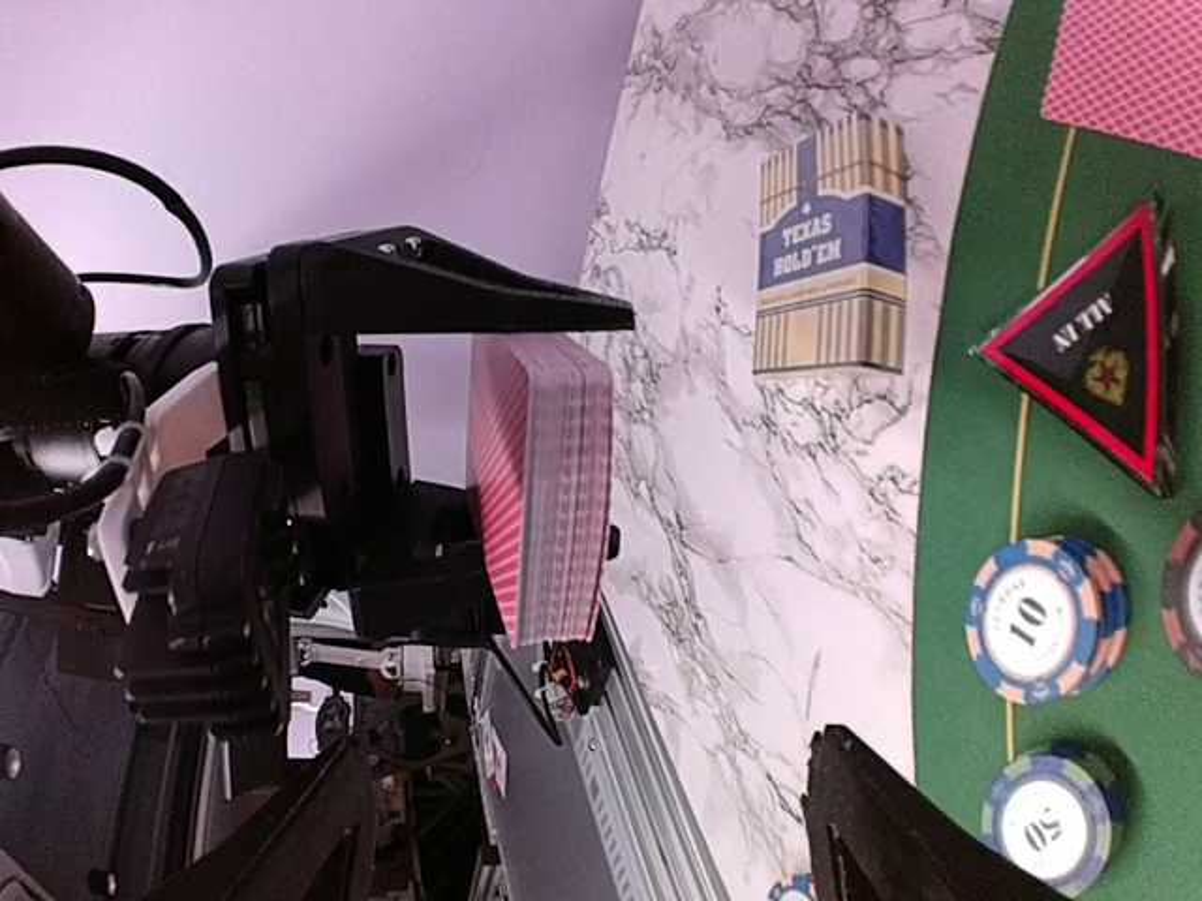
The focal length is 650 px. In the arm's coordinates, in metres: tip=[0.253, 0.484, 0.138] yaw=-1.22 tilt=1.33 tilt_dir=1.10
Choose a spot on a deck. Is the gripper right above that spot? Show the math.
Deck: at (547, 492)
Spot straight below the gripper: (1003, 700)
Error right in the picture ≈ -0.018 m
Error up in the picture ≈ 0.050 m
Picture right, in the arm's axes = (cos(yaw), sin(yaw)) = (cos(-1.22), sin(-1.22)) = (0.344, -0.939)
Picture up, in the arm's axes = (-sin(yaw), cos(yaw)) = (0.939, 0.344)
Move = error right × picture right + error up × picture up = -0.018 × (0.344, -0.939) + 0.050 × (0.939, 0.344) = (0.041, 0.034) m
Target = tip + move = (0.253, 0.484) + (0.041, 0.034) = (0.294, 0.518) m
Length of the move = √(0.041² + 0.034²) = 0.053 m
Lined up (within 0.02 m)? 0.053 ≥ 0.02, so no
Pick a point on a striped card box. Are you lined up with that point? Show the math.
Striped card box: at (831, 246)
Spot straight below the gripper: (1003, 700)
Error right in the picture ≈ -0.032 m
Error up in the picture ≈ 0.147 m
Picture right, in the arm's axes = (cos(yaw), sin(yaw)) = (cos(-1.22), sin(-1.22)) = (0.344, -0.939)
Picture up, in the arm's axes = (-sin(yaw), cos(yaw)) = (0.939, 0.344)
Move = error right × picture right + error up × picture up = -0.032 × (0.344, -0.939) + 0.147 × (0.939, 0.344) = (0.127, 0.081) m
Target = tip + move = (0.253, 0.484) + (0.127, 0.081) = (0.380, 0.565) m
Length of the move = √(0.127² + 0.081²) = 0.151 m
Lined up (within 0.02 m)? 0.151 ≥ 0.02, so no
